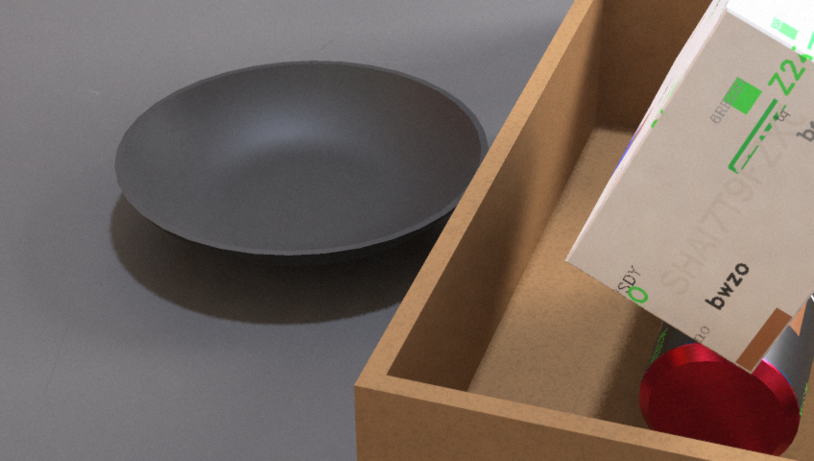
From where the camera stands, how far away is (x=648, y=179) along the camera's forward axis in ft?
1.55

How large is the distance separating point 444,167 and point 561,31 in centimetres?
7.8

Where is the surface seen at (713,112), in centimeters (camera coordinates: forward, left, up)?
(45.5, -8.6, 3.3)

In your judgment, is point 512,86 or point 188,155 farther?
point 512,86

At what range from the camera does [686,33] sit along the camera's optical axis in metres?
0.70

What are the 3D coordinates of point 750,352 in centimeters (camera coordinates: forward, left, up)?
(48.6, -10.3, -3.7)

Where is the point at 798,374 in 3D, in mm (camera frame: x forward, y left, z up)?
(530, -128, -47)

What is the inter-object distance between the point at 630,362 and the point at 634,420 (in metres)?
0.03

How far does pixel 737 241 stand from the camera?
1.545ft

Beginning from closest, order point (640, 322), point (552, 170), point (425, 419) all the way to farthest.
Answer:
point (425, 419)
point (640, 322)
point (552, 170)

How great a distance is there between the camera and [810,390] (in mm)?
584

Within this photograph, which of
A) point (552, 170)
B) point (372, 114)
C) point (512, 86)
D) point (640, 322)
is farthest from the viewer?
point (512, 86)

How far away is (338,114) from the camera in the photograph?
735mm

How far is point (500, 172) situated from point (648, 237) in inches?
4.23

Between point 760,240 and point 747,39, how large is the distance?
6.2cm

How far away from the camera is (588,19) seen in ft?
2.25

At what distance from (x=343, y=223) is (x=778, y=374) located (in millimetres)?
219

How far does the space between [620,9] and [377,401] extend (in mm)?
293

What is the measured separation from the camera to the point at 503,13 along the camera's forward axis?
84.4 centimetres

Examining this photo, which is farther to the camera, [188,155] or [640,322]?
[188,155]

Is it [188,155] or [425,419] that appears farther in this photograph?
[188,155]

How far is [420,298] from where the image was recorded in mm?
512

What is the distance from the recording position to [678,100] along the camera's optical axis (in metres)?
0.46
